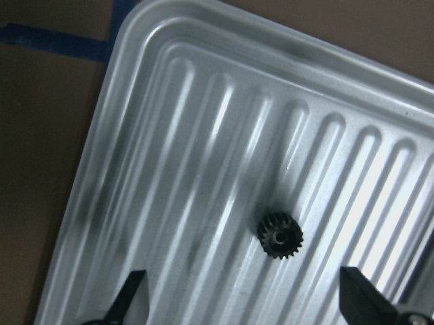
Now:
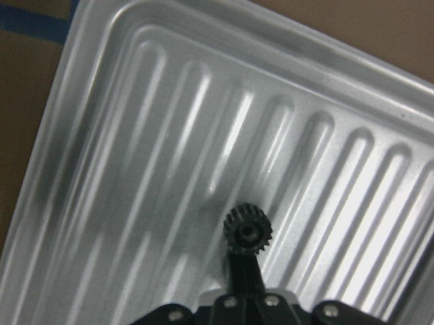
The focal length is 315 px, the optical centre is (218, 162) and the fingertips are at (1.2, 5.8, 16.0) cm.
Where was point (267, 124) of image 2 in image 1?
[285, 126]
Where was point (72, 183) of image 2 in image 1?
[112, 185]
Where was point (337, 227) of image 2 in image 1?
[350, 217]
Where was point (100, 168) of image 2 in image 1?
[137, 170]
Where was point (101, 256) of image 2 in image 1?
[139, 250]
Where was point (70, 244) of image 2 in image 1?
[112, 239]
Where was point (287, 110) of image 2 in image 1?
[302, 112]
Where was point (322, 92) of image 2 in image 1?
[333, 95]
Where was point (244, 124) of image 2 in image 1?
[264, 127]
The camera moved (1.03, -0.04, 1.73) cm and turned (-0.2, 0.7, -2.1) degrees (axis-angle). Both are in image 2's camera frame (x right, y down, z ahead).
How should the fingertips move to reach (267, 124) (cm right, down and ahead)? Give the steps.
Same point in image 1: (285, 126)
Lens distortion: small
Without the rotation = (285, 126) rotated by (0.2, -0.7, 2.1) degrees = (282, 127)
Parallax in x = 282 − 267 = 15 px
Pixels from centre = 282 − 218 = 64 px
Depth = (focal length × move right − pixels from centre × move ahead) / parallax = (315 × 1.03 − 64 × 1.73) / 15 = (324.45 − 110.72) / 15 = 213.73 / 15 = 14.2 cm
Right of the camera = (x − centre x) × depth / focal length = (267 − 218) × 14.2 / 315 = 2.2 cm
Down from the camera = (y − centre y) × depth / focal length = (124 − 162) × 14.2 / 315 = -1.7 cm
From the fingertips = (right, down, depth) − fingertips = (2.2, -1.7, 14.2) − (1.2, 5.8, 16.0) = (1.0, -7.5, -1.8) cm
Between the fingers? no
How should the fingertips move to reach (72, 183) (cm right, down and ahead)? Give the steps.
Same point in image 1: (112, 185)
Lens distortion: small
Without the rotation = (112, 185) rotated by (0.2, -0.7, 2.1) degrees = (107, 180)
Parallax in x = 107 − 72 = 35 px
Pixels from centre = 107 − 218 = -111 px
Depth = (focal length × move right − pixels from centre × move ahead) / parallax = (315 × 1.03 − (-111) × 1.73) / 35 = (324.45 − (-192.03)) / 35 = 516.48 / 35 = 14.8 cm
Right of the camera = (x − centre x) × depth / focal length = (72 − 218) × 14.8 / 315 = -6.9 cm
Down from the camera = (y − centre y) × depth / focal length = (183 − 162) × 14.8 / 315 = 1.0 cm
From the fingertips = (right, down, depth) − fingertips = (-6.9, 1.0, 14.8) − (1.2, 5.8, 16.0) = (-8.1, -4.8, -1.2) cm
Between the fingers? no
